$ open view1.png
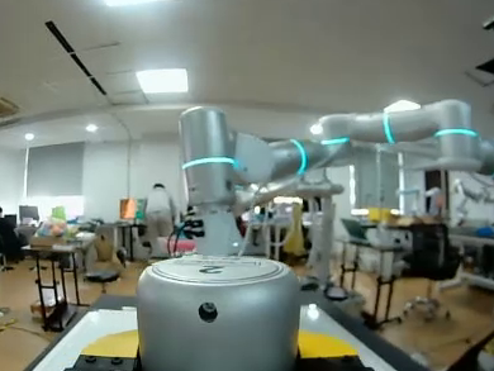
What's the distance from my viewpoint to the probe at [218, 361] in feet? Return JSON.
{"result_ft": 0.2}
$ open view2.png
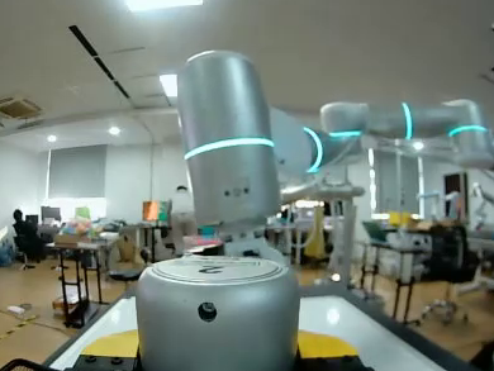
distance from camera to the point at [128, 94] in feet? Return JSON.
{"result_ft": 10.9}
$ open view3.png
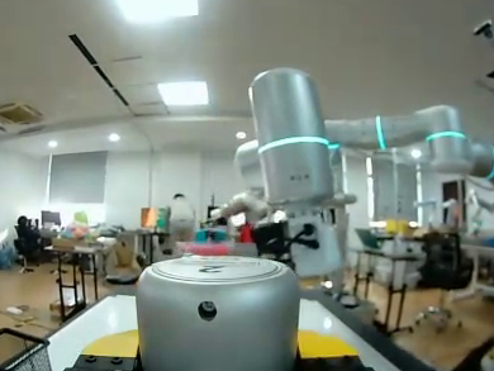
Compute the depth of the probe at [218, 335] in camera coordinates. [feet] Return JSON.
{"result_ft": 0.2}
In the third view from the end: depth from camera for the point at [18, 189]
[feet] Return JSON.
{"result_ft": 12.9}
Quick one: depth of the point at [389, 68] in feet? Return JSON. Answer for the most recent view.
{"result_ft": 8.2}
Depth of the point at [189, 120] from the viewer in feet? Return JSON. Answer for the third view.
{"result_ft": 13.4}
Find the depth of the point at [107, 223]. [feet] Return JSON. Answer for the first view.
{"result_ft": 13.7}
